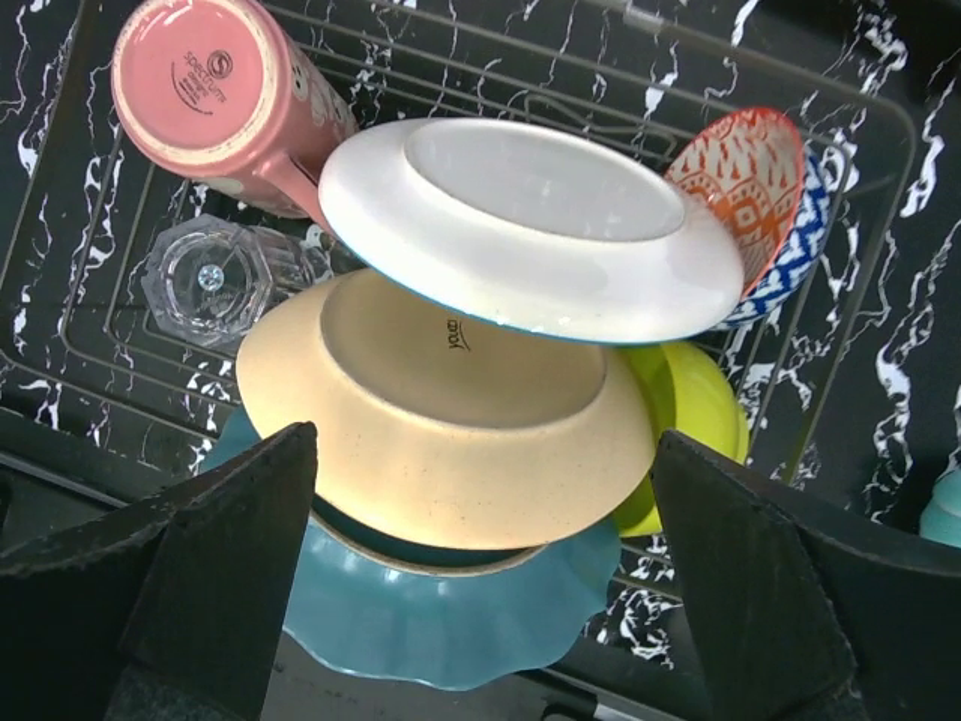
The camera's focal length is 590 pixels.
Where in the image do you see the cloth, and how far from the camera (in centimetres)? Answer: I can't find the cloth in this picture.
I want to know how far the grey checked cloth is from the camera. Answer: I don't see any grey checked cloth in this image.
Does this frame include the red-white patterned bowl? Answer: yes
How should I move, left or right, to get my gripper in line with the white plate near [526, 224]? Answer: With the gripper as reference, the white plate near [526, 224] sits to the right.
